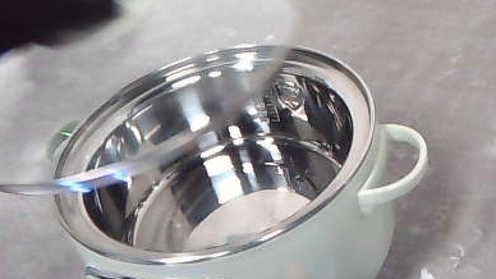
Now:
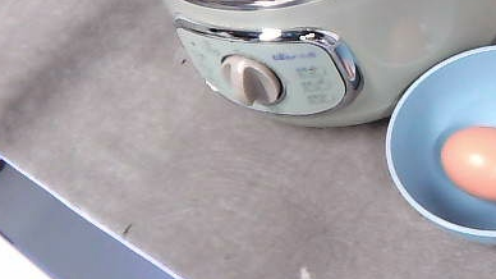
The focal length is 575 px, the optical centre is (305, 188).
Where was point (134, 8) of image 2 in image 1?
[36, 240]
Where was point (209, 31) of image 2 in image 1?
[116, 278]
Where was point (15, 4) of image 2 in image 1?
out of view
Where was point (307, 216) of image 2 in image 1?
out of view
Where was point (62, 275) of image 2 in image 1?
out of view
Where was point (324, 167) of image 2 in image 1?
out of view
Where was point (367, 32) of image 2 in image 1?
out of view
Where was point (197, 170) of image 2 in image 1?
out of view
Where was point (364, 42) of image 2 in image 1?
out of view
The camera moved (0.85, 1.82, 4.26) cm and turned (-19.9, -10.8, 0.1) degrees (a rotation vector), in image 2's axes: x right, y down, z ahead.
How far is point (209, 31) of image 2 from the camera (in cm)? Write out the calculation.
Match in image 1: (116, 278)
Lens distortion: small
Without the rotation = (116, 278) rotated by (19.9, 10.8, -0.1) degrees = (230, 76)
Shift in y = 76 - 31 = 45 px
Pixels from centre = 76 - 188 = -112 px
Depth = (focal length * move down - pixels from centre * move ahead) / shift = (575 * 1.82 - (-112) * 4.26) / 45 = (1046.5 - (-477.12)) / 45 = 1523.62 / 45 = 33.9 cm
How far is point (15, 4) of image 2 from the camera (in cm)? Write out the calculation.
Match in image 1: out of view, so can't triangulate
Estimated depth ~ 61.3 cm
